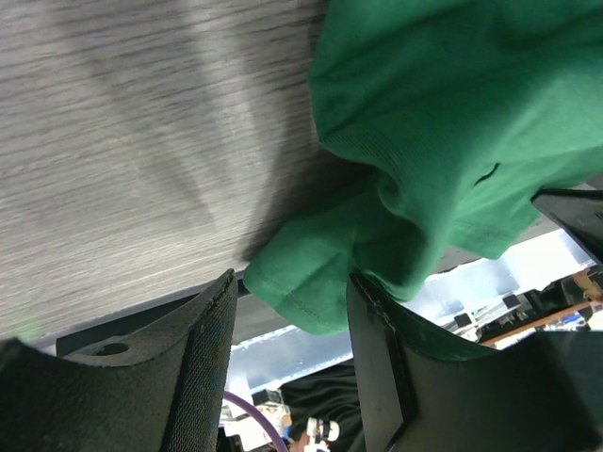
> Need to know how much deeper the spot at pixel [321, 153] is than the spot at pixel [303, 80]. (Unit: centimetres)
~3.3 centimeters.
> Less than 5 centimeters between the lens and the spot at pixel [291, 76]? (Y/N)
N.
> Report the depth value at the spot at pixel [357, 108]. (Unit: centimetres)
~10.6 centimeters.
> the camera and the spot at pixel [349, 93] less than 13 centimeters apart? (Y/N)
Y.
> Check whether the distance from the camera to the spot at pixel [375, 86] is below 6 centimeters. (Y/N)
N.
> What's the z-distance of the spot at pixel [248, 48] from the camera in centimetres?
~9.3 centimeters.
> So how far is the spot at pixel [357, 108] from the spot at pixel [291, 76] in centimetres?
~2.1 centimeters.
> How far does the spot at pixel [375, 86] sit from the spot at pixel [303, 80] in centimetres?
~2.1 centimeters.
